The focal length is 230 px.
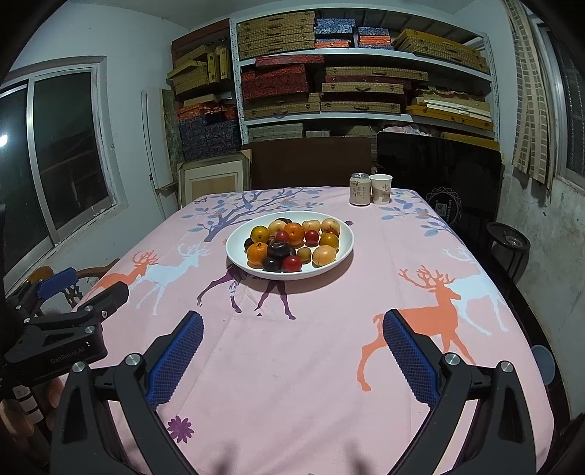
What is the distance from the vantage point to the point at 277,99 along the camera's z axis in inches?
49.41

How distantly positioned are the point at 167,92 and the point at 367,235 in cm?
189.3

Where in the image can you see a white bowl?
[343, 251]

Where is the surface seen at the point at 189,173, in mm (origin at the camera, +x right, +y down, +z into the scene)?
(-824, -597, 1566)

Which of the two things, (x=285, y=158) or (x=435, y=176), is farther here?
(x=285, y=158)

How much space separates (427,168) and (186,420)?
5.154ft

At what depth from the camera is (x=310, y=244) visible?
1.511 ft

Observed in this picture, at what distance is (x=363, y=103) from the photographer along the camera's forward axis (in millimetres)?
1179

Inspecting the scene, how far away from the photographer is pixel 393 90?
1.048 metres

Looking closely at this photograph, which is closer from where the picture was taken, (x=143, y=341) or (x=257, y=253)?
(x=143, y=341)

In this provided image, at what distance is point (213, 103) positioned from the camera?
61.98 inches

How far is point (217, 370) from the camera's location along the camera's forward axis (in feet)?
0.789

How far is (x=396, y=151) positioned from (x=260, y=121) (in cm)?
93.5

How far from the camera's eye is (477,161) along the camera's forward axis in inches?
41.61

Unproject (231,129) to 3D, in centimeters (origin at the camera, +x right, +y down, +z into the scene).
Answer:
(-47.0, -90.8, 149.0)

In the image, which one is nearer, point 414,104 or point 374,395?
point 374,395

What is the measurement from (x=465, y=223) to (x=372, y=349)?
5.086 feet

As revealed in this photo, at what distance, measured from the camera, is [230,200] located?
0.788 m
